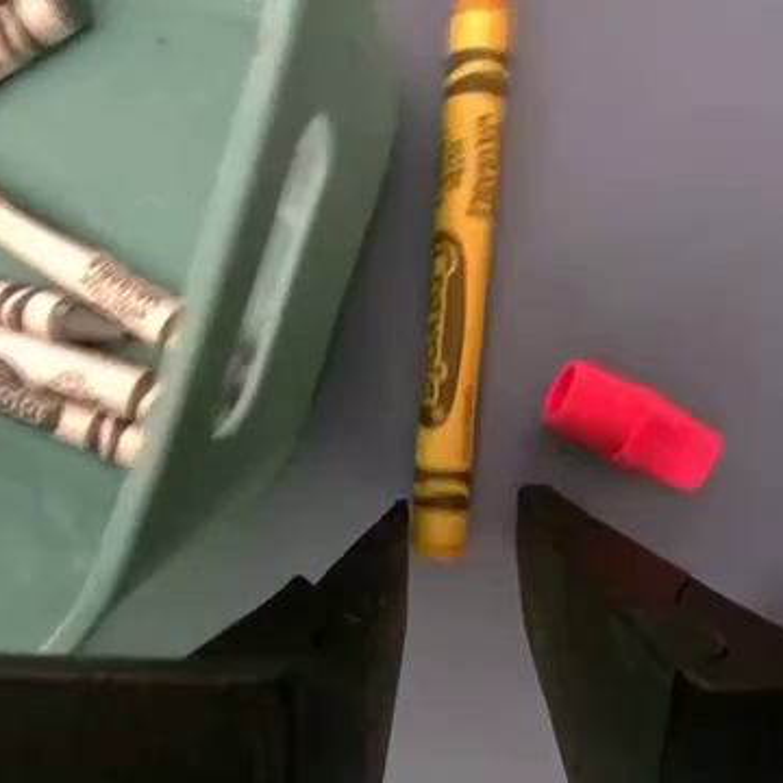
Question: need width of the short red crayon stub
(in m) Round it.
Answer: 0.01 m

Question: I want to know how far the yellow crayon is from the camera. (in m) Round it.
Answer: 0.10 m

